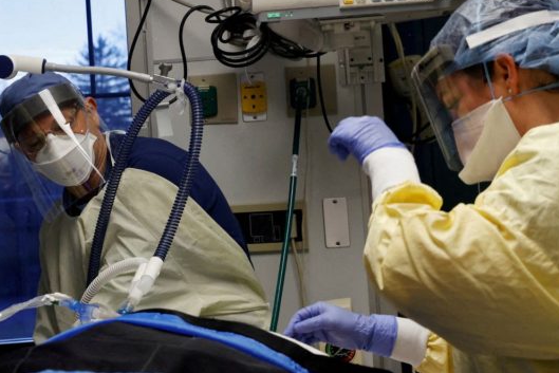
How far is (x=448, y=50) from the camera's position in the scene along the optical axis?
1.71m

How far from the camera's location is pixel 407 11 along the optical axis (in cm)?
267

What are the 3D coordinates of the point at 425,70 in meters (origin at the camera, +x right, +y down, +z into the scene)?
(0.26, -0.21, 1.77)

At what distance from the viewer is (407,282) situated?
1.31 metres

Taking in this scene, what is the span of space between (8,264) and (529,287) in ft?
10.7

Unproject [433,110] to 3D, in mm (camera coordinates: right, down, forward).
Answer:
(280, -139, 1803)

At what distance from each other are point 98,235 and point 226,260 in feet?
1.13

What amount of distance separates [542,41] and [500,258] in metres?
0.48

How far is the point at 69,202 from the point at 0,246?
188 cm

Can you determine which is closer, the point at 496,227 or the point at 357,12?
the point at 496,227

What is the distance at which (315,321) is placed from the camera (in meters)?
1.79

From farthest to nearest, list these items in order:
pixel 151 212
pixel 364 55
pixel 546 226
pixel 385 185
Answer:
1. pixel 364 55
2. pixel 151 212
3. pixel 385 185
4. pixel 546 226

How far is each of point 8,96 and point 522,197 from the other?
1.44 m

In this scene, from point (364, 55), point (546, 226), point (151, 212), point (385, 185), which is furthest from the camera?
point (364, 55)

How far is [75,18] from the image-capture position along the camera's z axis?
408cm

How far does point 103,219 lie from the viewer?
2230mm

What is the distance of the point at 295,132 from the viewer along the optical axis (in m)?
3.04

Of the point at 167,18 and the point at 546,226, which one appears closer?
the point at 546,226

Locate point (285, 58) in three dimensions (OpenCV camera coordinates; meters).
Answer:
(0.02, -0.41, 3.12)

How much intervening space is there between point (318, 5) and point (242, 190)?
729 millimetres

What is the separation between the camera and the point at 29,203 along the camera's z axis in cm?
410

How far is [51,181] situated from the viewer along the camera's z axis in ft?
7.66

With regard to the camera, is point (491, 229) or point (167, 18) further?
point (167, 18)
